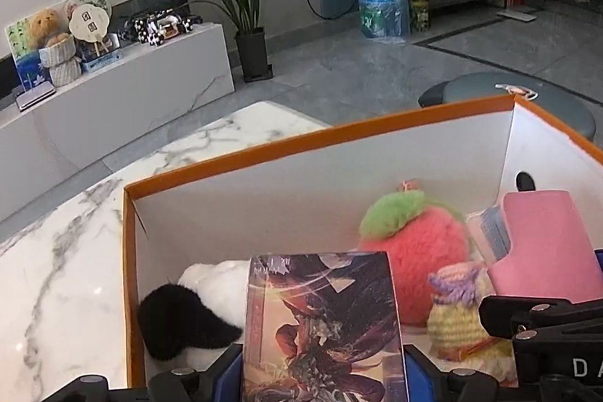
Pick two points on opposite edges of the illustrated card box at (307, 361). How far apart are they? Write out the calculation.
Physical size ≈ 5.3 cm
Edge pixels: (243, 362), (403, 360)
Size in pixels = √((403 − 243)² + (362 − 360)²) = 160 px
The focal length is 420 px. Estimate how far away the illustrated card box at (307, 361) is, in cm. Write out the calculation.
Depth = focal length × physical size ÷ size in pixels = 420 × 5.3 ÷ 160 = 13.9 cm
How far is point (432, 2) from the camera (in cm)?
210.1
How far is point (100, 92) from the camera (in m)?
1.230
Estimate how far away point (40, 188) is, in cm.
122.5
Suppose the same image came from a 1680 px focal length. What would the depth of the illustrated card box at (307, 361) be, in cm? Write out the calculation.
Depth = focal length × physical size ÷ size in pixels = 1680 × 5.3 ÷ 160 = 55.6 cm
